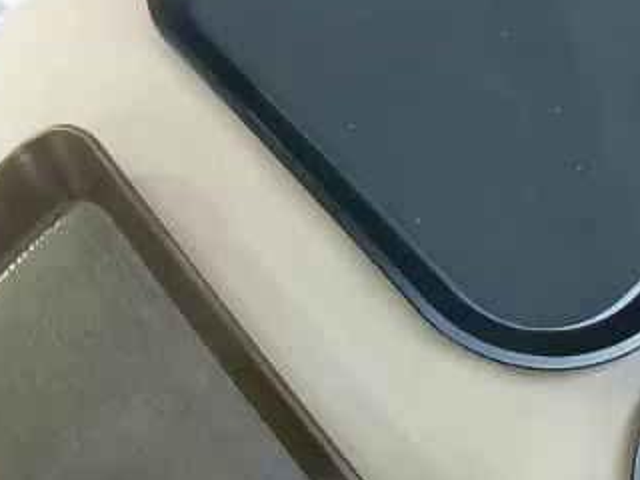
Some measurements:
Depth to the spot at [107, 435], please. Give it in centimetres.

About 24.0 centimetres.

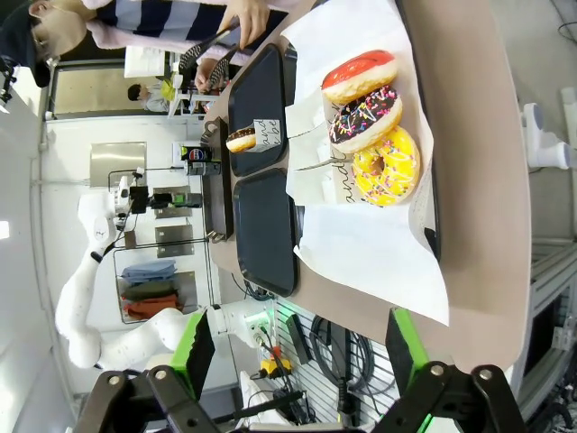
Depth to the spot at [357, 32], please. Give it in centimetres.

About 38.1 centimetres.

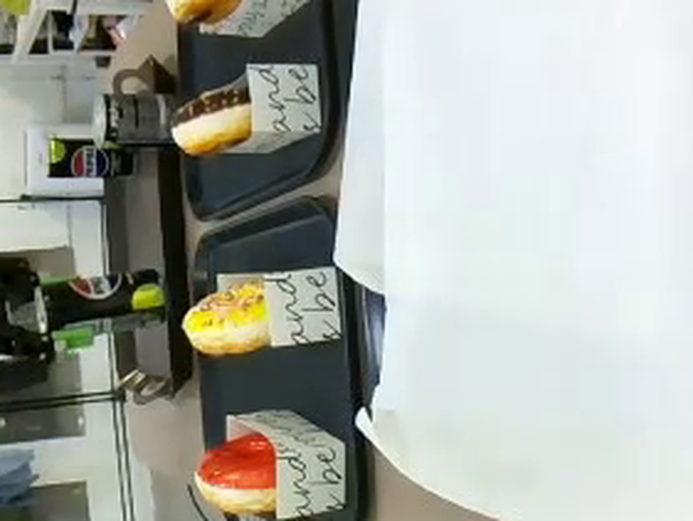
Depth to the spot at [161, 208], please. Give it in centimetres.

About 95.8 centimetres.

